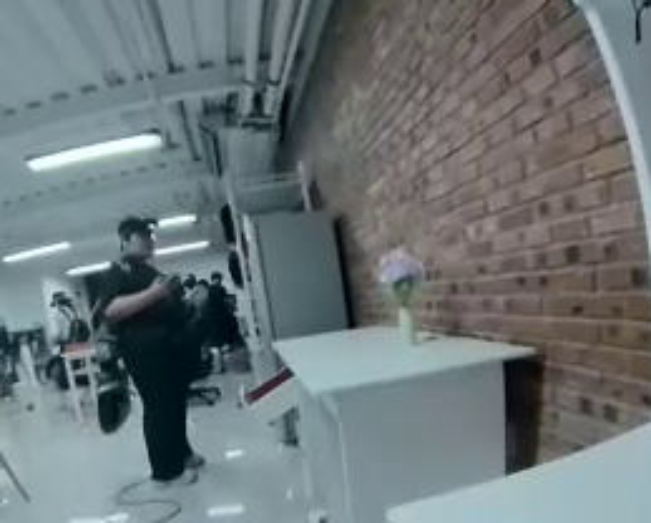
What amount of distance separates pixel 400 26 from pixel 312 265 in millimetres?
1389

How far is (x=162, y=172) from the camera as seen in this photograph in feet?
12.918

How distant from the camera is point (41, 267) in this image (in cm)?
340.1

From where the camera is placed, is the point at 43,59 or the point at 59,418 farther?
the point at 59,418

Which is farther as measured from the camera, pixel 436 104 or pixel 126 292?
pixel 126 292

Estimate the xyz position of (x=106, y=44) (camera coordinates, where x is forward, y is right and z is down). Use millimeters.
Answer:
(2245, -1391, -1550)

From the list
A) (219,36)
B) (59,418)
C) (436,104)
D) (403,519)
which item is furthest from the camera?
(59,418)

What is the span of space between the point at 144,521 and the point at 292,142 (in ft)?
10.294

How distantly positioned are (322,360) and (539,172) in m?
0.825

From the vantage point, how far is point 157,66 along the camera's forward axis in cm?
263.3

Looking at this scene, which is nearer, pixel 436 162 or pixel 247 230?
pixel 436 162

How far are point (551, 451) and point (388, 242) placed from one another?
3.827 ft

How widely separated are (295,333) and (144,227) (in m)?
1.083

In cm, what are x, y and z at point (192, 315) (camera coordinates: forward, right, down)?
(207.8, -76.0, 29.7)

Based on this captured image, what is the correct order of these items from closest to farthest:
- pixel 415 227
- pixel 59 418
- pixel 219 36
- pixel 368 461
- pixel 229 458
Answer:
1. pixel 368 461
2. pixel 415 227
3. pixel 229 458
4. pixel 219 36
5. pixel 59 418

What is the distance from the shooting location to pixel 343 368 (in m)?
1.054

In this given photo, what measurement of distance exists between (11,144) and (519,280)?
3.610m

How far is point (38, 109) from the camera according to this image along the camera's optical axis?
2518 millimetres

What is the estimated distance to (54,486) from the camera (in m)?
1.678

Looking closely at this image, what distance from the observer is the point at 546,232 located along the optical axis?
3.041 ft

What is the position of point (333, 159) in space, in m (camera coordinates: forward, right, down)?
(2.495, 0.056, -0.653)

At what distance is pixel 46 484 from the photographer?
171.5 centimetres

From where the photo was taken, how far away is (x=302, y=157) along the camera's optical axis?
126.84 inches
